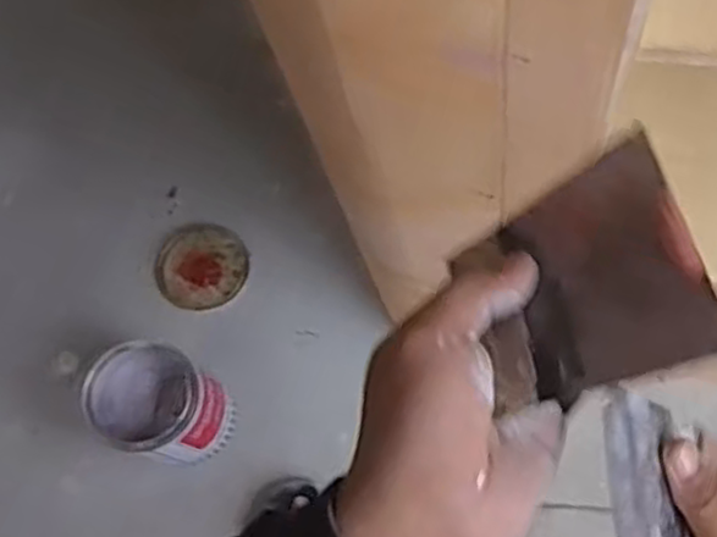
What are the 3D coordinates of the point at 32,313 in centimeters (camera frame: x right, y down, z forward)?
(-52.7, 7.8, 152.0)

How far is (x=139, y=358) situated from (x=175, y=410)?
3.67 inches

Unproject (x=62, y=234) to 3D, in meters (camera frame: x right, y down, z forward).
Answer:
(-0.486, -0.052, 1.549)

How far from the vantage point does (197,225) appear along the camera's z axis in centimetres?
152.2

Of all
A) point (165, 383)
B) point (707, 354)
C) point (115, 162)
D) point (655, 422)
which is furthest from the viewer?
point (115, 162)

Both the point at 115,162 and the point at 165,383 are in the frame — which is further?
the point at 115,162

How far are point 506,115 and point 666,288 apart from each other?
33.2 cm

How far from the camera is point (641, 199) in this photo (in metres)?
0.313

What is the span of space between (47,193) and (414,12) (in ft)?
3.740

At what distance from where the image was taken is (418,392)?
0.293 m

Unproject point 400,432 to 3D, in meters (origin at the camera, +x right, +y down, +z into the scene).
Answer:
(0.015, 0.057, 0.294)

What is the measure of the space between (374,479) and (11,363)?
1.340 meters

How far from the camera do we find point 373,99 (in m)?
0.634

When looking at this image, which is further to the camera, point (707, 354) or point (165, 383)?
point (165, 383)

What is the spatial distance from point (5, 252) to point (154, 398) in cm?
40.6

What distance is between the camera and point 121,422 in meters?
1.301

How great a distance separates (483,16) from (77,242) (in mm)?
1171

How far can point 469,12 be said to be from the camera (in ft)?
1.702

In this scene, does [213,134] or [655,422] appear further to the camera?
[213,134]

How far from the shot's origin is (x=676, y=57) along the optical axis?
0.531 m

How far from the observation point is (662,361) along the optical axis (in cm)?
28.1

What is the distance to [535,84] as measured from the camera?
566 millimetres

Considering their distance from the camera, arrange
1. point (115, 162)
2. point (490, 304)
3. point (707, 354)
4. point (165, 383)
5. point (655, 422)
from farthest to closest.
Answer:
point (115, 162) → point (165, 383) → point (655, 422) → point (490, 304) → point (707, 354)
